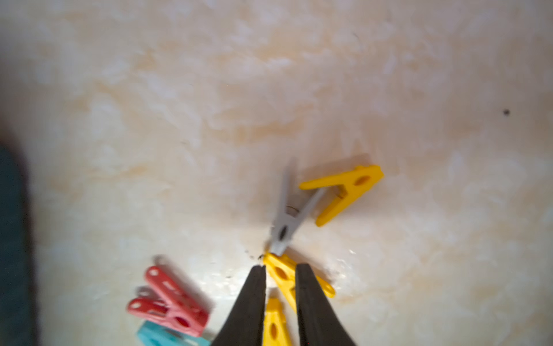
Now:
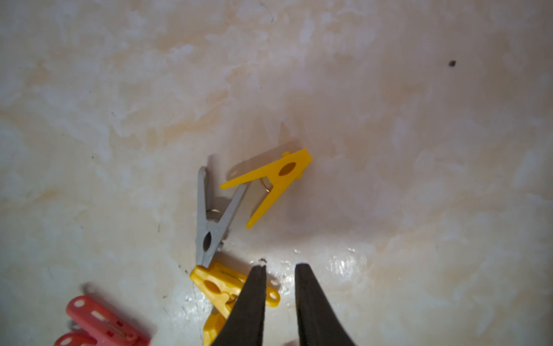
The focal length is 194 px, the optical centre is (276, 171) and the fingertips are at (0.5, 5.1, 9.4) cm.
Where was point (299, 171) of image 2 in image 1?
[371, 184]
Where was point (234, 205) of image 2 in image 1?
[311, 204]
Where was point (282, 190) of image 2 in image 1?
[355, 198]
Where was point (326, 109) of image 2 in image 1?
[396, 133]
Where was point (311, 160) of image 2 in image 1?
[382, 177]
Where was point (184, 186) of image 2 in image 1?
[262, 181]
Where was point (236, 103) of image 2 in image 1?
[320, 115]
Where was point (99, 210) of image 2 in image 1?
[181, 190]
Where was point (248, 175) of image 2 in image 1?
[327, 180]
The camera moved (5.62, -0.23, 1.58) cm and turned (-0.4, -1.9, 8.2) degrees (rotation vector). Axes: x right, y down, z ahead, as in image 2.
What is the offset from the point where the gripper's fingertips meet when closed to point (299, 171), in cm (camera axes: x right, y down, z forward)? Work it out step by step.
In image 1: (371, 184)
Lens distortion: small
Corrected for the turn = (371, 184) rotated by (0.4, 1.9, -8.2) degrees = (380, 168)
Shift in x = 380 - 299 = 81 px
Pixels from centre = 380 - 276 = 104 px
Depth = (focal length * move right - pixels from centre * move ahead) / shift = (194 * 5.62 - 104 * 1.58) / 81 = (1090.28 - 164.32) / 81 = 925.96 / 81 = 11.4 cm
Right of the camera = (x - centre x) * depth / focal length = (299 - 276) * 11.4 / 194 = 1.4 cm
Down from the camera = (y - centre y) * depth / focal length = (171 - 171) * 11.4 / 194 = 0.0 cm
From the fingertips = (right, down, depth) - fingertips = (1.4, 0.0, 11.4) - (0.5, 5.1, 9.4) = (0.9, -5.1, 2.0) cm
If I closed now, would that point be between the fingertips? no
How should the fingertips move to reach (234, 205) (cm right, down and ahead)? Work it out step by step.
In image 1: (311, 204)
Lens distortion: small
Corrected for the turn = (311, 204) rotated by (0.4, 1.9, -8.2) degrees = (322, 197)
Shift in x = 322 - 234 = 88 px
Pixels from centre = 322 - 276 = 46 px
Depth = (focal length * move right - pixels from centre * move ahead) / shift = (194 * 5.62 - 46 * 1.58) / 88 = (1090.28 - 72.68) / 88 = 1017.6 / 88 = 11.6 cm
Right of the camera = (x - centre x) * depth / focal length = (234 - 276) * 11.6 / 194 = -2.5 cm
Down from the camera = (y - centre y) * depth / focal length = (205 - 171) * 11.6 / 194 = 2.0 cm
From the fingertips = (right, down, depth) - fingertips = (-2.5, 2.0, 11.6) - (0.5, 5.1, 9.4) = (-3.0, -3.1, 2.2) cm
If I closed now, would that point be between the fingertips? no
